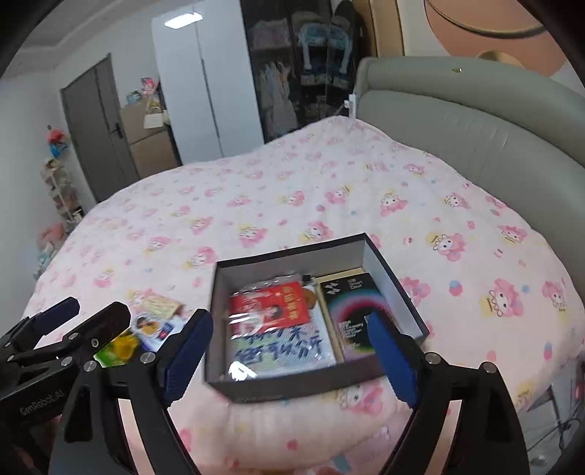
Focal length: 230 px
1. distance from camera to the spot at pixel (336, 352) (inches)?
It's about 11.5 inches away.
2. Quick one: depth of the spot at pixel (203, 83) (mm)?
The spot at pixel (203, 83) sits about 1340 millimeters away.
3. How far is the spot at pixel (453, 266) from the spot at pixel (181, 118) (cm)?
Estimated: 201.3 centimeters.
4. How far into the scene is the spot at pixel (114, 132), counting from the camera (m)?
The camera is 1.673 meters from the spot at pixel (114, 132).
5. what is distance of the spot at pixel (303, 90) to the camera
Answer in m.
I'd estimate 1.559 meters.
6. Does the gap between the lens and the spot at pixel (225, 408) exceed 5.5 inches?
yes
